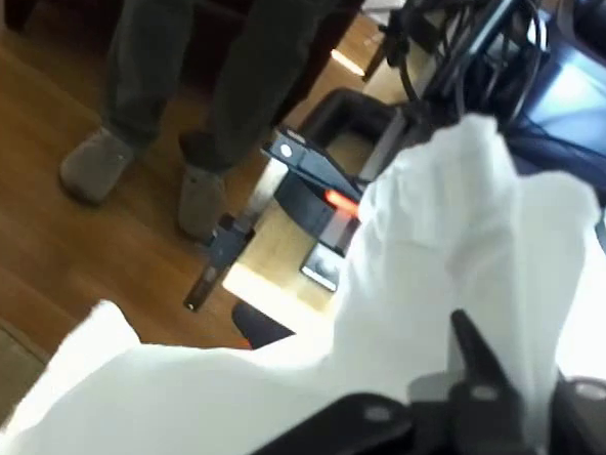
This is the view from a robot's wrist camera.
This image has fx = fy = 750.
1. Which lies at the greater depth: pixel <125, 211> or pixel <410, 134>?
pixel <125, 211>
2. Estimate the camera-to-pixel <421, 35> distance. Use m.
1.08
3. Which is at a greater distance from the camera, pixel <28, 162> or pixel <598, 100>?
pixel <28, 162>
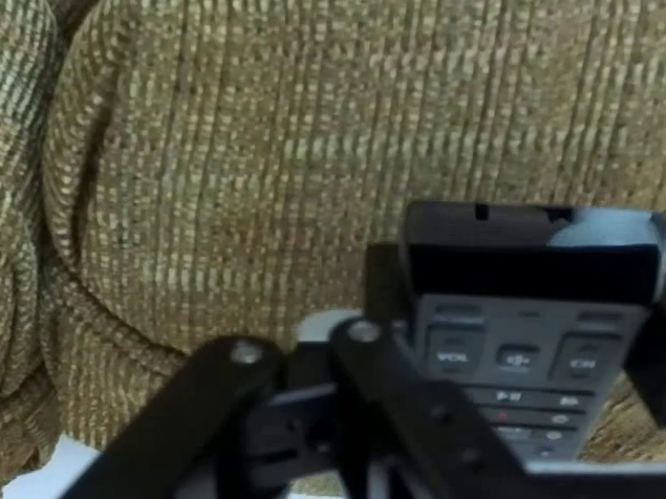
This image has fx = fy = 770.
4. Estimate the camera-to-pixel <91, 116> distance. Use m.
0.18
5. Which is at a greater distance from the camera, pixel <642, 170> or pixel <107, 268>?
pixel <107, 268>
